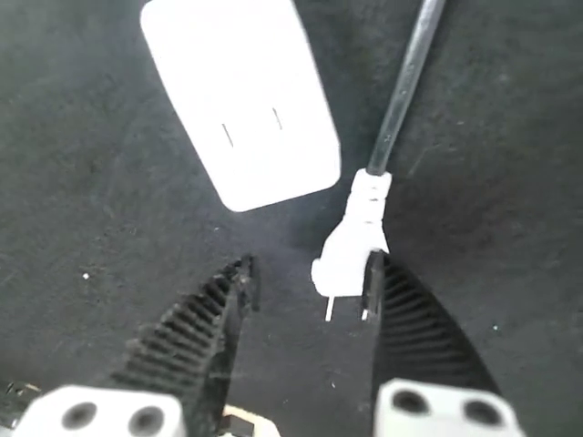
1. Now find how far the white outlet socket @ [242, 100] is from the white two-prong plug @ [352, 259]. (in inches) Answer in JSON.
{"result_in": 2.4}
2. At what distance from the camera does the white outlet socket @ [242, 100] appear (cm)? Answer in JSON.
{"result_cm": 8.6}
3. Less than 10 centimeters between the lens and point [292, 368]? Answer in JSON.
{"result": false}
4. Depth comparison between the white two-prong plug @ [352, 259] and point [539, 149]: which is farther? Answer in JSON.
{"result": "white two-prong plug @ [352, 259]"}
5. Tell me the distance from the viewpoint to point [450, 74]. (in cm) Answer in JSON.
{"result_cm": 9.8}
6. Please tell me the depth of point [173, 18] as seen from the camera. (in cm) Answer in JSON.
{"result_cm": 8.0}
